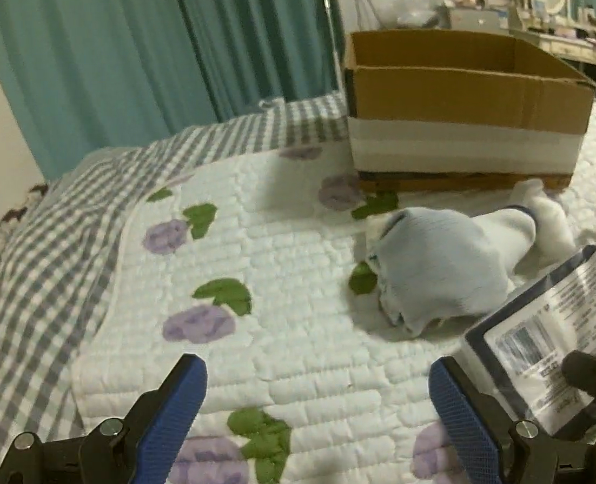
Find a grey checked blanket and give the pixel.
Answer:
(20, 280)

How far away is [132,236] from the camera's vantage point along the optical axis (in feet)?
0.937

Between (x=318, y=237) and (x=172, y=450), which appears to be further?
(x=318, y=237)

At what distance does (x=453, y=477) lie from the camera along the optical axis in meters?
0.123

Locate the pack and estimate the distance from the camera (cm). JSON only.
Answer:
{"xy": [572, 318], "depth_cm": 12.6}

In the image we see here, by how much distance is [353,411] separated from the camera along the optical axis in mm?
154

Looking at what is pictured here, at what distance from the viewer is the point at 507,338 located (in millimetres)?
139

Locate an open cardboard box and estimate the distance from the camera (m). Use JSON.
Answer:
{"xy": [463, 103], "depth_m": 0.207}

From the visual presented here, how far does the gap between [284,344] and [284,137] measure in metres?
0.268

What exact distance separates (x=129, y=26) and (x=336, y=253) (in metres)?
1.427

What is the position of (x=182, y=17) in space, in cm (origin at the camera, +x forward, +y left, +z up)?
(160.1, 70.9, 137.4)

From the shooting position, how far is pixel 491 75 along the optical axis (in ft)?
0.615

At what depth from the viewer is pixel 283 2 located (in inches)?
66.15

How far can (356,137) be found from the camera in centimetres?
24.9

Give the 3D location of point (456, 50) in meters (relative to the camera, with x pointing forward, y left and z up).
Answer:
(0.324, -0.186, 0.238)

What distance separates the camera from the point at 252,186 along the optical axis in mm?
306

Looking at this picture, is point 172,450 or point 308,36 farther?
point 308,36

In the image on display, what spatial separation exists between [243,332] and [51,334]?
155mm

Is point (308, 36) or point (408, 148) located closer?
point (408, 148)

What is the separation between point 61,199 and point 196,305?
0.988ft
